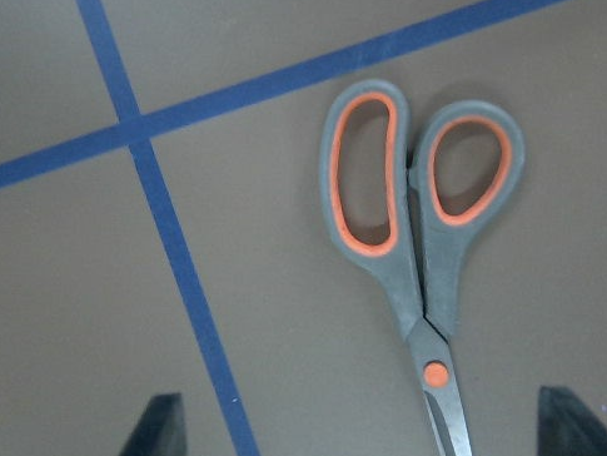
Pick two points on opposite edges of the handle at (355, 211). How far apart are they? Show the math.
Real size ≈ 3.4 cm
Edges: (323, 214), (407, 208)
Apparent size = √((407 − 323)² + (214 − 208)²) = 84 px
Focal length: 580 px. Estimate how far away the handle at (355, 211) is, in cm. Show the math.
Depth = focal length × real size / apparent size = 580 × 3.4 / 84 = 23.5 cm
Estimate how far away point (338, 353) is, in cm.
24.7
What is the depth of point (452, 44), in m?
0.226
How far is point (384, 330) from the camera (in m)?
0.244
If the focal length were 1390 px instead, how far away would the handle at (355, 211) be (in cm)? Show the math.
Depth = focal length × real size / apparent size = 1390 × 3.4 / 84 = 56.3 cm
